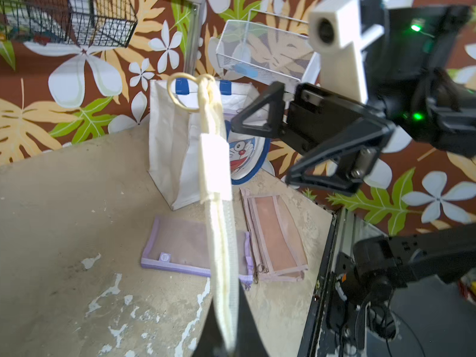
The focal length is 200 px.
1. If you nudge a selection box from the pink pouch located at (275,238) to the purple pouch located at (182,244) on this image using arrow keys, do you press left or right?
left
2. Which way should I push the pink pouch located at (275,238) to get it farther from the purple pouch located at (182,244): right or left, from the camera's view?
right
